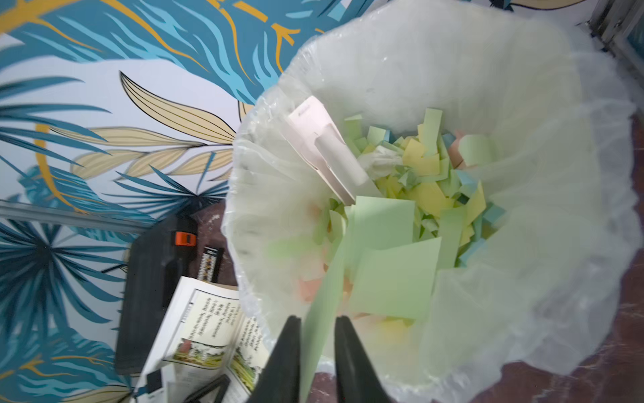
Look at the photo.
Lining my fingers up with the pale green paper sticky note near (383, 217) takes a sideways move of 6 centimetres right.
The pale green paper sticky note near (383, 217) sits 20 centimetres from the camera.
